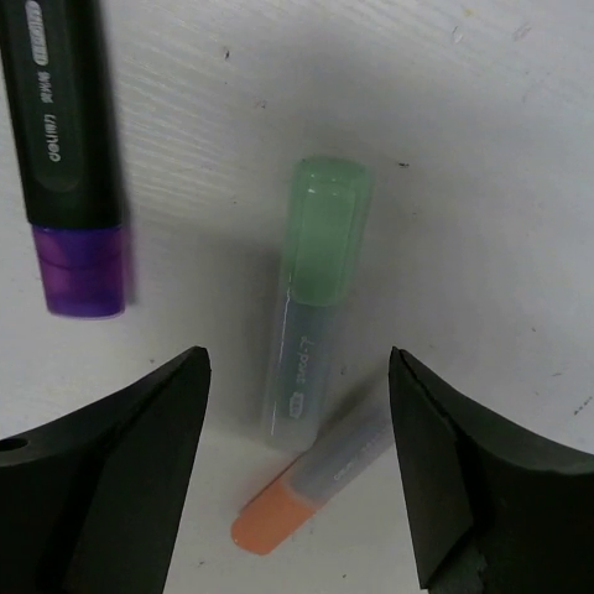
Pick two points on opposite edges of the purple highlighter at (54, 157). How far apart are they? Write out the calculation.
True size ~ 2.7 cm
Endpoints: (19, 162), (116, 150)
Apparent size = sqrt((116 - 19)**2 + (162 - 150)**2) = 98 px
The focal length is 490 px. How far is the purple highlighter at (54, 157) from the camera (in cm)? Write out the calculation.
Depth = focal length * true size / apparent size = 490 * 2.7 / 98 = 13.5 cm
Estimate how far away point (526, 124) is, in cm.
15.0
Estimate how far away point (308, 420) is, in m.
0.198
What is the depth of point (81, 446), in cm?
7.4
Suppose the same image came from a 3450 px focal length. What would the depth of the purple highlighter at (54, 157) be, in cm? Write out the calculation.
Depth = focal length * true size / apparent size = 3450 * 2.7 / 98 = 95.1 cm
